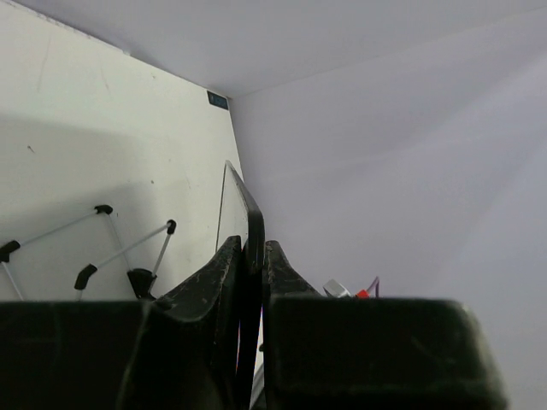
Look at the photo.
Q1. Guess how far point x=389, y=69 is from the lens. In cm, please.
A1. Roughly 82.1 centimeters from the viewpoint.

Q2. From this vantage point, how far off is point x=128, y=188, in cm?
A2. Looks like 51.3 centimeters.

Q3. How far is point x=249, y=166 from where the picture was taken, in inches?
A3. Looks like 38.2 inches.

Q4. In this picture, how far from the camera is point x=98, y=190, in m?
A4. The camera is 0.459 meters from point x=98, y=190.

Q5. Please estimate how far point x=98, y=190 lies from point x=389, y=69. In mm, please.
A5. Estimated: 718 millimeters.

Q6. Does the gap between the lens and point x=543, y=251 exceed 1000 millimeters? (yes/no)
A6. No

